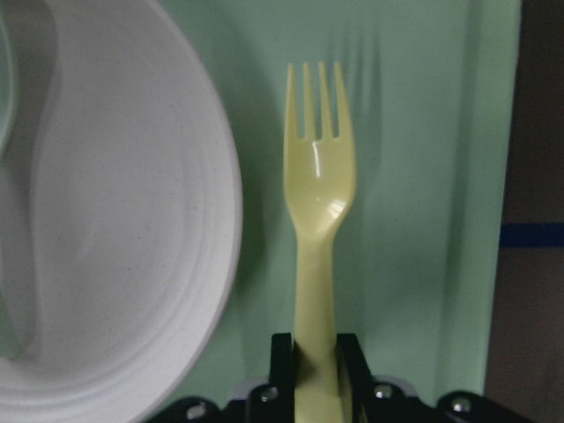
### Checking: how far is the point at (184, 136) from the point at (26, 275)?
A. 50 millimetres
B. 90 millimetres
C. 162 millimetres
B.

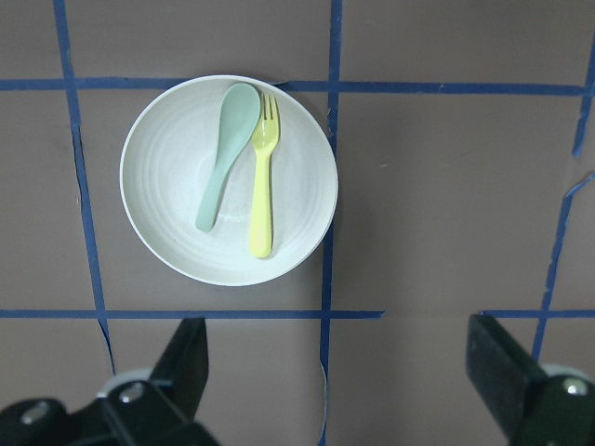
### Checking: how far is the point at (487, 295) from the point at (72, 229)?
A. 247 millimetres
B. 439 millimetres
B.

